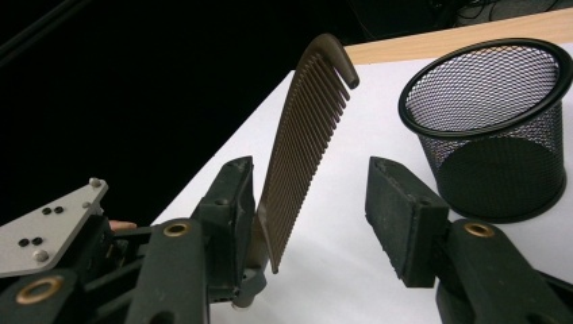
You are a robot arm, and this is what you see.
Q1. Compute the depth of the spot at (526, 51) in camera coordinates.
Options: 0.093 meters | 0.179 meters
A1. 0.179 meters

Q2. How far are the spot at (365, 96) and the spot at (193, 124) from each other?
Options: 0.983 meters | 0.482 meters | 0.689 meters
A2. 0.983 meters

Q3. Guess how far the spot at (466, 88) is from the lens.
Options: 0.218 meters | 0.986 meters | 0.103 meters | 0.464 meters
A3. 0.218 meters

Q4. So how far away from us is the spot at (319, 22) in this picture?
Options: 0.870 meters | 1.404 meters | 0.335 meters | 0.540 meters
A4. 1.404 meters

